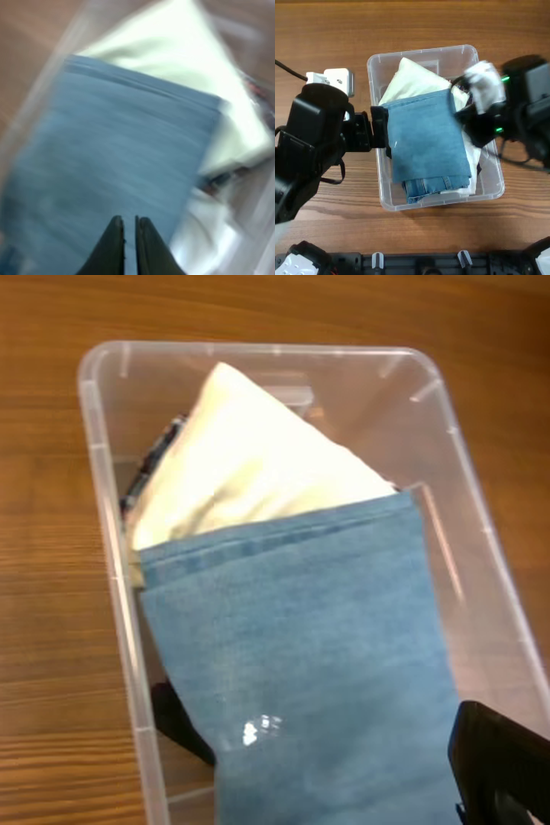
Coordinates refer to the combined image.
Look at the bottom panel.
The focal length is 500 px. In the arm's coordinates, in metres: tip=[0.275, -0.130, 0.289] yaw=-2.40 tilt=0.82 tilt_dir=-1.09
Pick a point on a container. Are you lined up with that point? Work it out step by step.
Container: at (245, 350)
Going straight down, the gripper lands at: (106, 720)
Offset right in the picture ≈ 0.066 m
Offset up in the picture ≈ 0.242 m
Picture right, in the arm's axes = (cos(yaw), sin(yaw)) = (cos(-2.40), sin(-2.40)) = (-0.737, -0.675)
Picture up, in the arm's axes = (-sin(yaw), cos(yaw)) = (0.675, -0.737)
Move = offset right × picture right + offset up × picture up = 0.066 × (-0.737, -0.675) + 0.242 × (0.675, -0.737) = (0.115, -0.223) m
Goal = tip + move = (0.275, -0.130) + (0.115, -0.223) = (0.390, -0.353) m
Distance to move = √(0.115² + (-0.223)²) = 0.251 m
Lined up (within 0.02 m)? 0.251 ≥ 0.02, so no
